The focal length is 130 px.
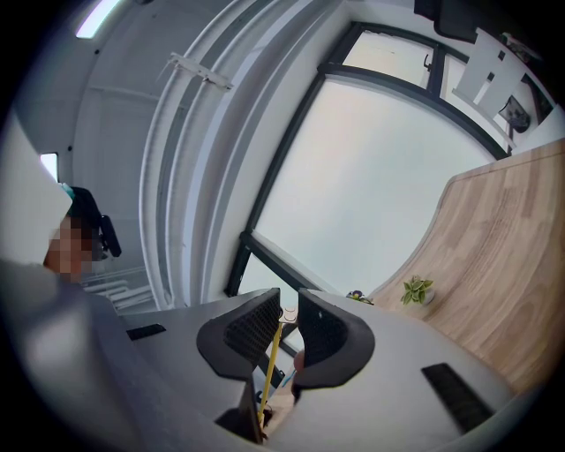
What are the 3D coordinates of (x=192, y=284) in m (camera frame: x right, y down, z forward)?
(-1.176, 0.712, 1.326)

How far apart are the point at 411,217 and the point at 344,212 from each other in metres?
0.456

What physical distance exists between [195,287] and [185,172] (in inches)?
55.71

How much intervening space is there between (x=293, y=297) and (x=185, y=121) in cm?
153.5

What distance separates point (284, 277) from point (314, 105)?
4.741 ft

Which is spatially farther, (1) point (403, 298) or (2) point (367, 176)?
(2) point (367, 176)

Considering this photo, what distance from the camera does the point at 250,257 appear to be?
4.234ft

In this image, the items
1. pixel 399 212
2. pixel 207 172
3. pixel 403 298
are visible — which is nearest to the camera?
pixel 403 298

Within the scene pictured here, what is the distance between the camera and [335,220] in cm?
92.2

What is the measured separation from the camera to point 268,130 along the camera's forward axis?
805 millimetres

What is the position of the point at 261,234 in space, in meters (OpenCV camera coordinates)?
(-0.260, 0.081, 1.241)

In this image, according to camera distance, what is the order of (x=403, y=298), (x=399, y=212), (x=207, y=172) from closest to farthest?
1. (x=403, y=298)
2. (x=399, y=212)
3. (x=207, y=172)

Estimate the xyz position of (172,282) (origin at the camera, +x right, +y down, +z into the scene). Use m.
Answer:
(-1.175, 0.575, 1.028)

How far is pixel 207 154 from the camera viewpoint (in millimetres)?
784

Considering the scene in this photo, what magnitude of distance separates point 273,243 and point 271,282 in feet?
1.294

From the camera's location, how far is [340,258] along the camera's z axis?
3.061 feet

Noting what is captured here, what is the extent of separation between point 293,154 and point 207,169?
0.676 meters

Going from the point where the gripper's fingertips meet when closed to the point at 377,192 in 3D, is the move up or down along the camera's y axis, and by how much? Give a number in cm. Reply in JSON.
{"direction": "up", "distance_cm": 27.0}

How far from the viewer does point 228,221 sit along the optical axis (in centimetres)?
100.3

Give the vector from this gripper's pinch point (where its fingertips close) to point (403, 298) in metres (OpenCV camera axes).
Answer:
(0.307, 0.138, 0.152)

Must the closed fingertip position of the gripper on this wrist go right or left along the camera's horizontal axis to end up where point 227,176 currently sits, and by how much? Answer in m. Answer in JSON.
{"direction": "left", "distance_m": 0.452}

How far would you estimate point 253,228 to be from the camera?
125.8 cm

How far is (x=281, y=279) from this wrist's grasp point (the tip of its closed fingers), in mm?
1140

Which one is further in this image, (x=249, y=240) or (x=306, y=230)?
(x=249, y=240)

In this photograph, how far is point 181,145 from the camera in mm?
597

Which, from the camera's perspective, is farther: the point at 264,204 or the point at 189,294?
the point at 189,294

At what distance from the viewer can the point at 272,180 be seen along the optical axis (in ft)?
3.578
